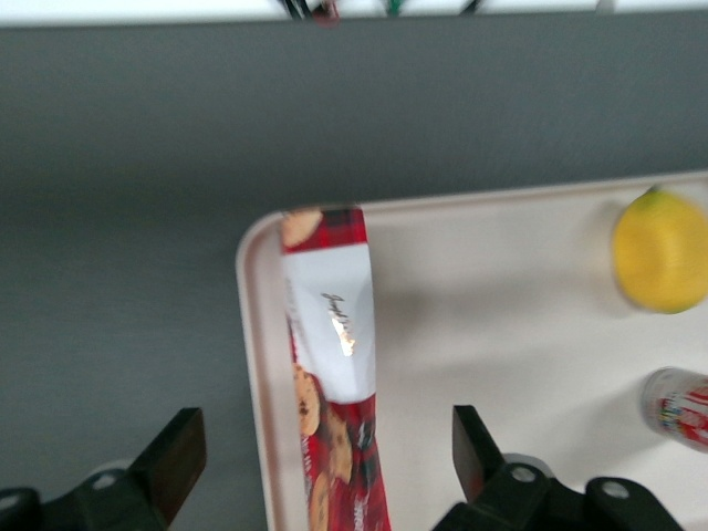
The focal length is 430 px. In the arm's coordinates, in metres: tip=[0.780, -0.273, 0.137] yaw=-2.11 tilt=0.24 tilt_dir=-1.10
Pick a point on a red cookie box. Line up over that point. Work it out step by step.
Red cookie box: at (332, 365)
Going straight down, the gripper lands at: (319, 383)
Gap right in the image ~ 0.006 m
Gap up in the image ~ 0.010 m
Image right, in the arm's axes = (cos(yaw), sin(yaw)) = (cos(-2.11), sin(-2.11)) = (-0.513, -0.858)
Image up, in the arm's axes = (-sin(yaw), cos(yaw)) = (0.858, -0.513)
Move = gap right * image right + gap up * image up = 0.006 * (-0.513, -0.858) + 0.010 * (0.858, -0.513) = (0.006, -0.010) m
Target = tip + move = (0.780, -0.273) + (0.006, -0.010) = (0.786, -0.283) m
Length of the move = sqrt(0.006**2 + (-0.010)**2) = 0.012 m
Lined up before moving (within 0.02 m)? 0.012 < 0.02, so yes
